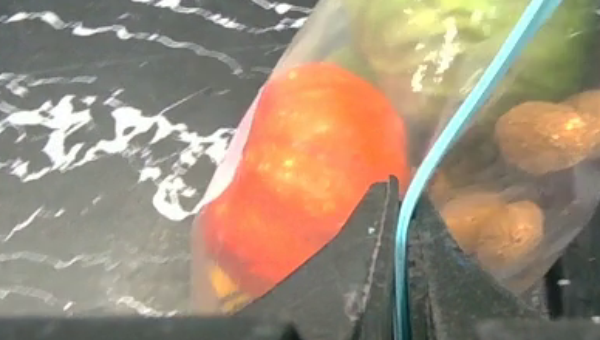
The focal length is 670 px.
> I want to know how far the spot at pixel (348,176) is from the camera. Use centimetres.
18.1 centimetres.
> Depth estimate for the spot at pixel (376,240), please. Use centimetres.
11.3 centimetres.
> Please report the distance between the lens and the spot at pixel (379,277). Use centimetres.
10.4 centimetres.
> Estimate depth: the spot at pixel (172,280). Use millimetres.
349 millimetres.
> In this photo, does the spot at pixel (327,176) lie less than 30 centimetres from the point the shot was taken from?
Yes.
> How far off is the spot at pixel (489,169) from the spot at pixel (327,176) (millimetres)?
44 millimetres.
